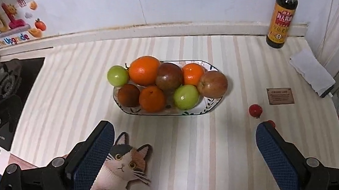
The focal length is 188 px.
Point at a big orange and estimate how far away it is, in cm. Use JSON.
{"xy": [144, 70], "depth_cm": 42.7}
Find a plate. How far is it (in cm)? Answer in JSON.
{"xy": [210, 105], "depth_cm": 41.7}
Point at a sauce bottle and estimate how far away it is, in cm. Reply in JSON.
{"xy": [282, 17], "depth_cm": 44.2}
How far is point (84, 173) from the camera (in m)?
0.07
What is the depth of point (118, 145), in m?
0.39
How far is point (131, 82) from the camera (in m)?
0.45
